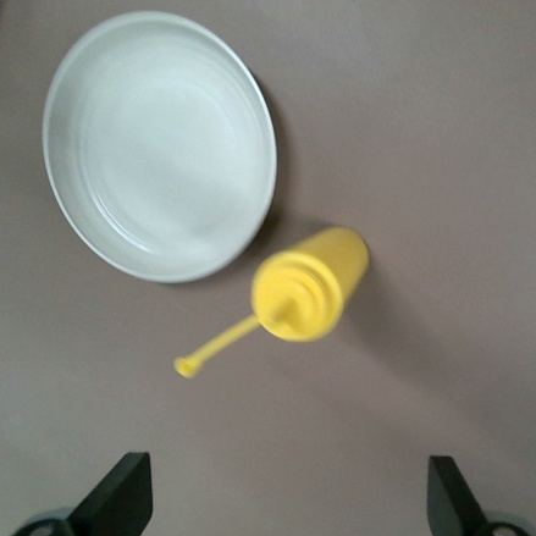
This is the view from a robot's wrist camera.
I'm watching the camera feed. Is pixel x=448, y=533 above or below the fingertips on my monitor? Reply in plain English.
In the image, pixel x=448, y=533 is below the fingertips.
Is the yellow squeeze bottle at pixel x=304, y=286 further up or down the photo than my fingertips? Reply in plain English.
In the photo, the yellow squeeze bottle at pixel x=304, y=286 appears further up.
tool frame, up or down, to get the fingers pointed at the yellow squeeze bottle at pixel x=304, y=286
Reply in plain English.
In the end effector's frame, the vertical direction toward the yellow squeeze bottle at pixel x=304, y=286 is up.
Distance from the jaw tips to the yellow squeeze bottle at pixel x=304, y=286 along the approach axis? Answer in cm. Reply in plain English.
The yellow squeeze bottle at pixel x=304, y=286 lies ahead of the gripper tips, along the gripper axis, by 7.7 cm.
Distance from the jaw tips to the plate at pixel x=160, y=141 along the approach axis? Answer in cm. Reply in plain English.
The plate at pixel x=160, y=141 lies ahead of the gripper tips, along the gripper axis, by 24.1 cm.
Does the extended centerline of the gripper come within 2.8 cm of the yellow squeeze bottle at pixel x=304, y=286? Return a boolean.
False
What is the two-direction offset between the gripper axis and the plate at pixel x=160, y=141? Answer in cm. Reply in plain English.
The sideways and vertical offset from the gripper's axis to the plate at pixel x=160, y=141 is 12.1 cm to the left and 15.9 cm up.
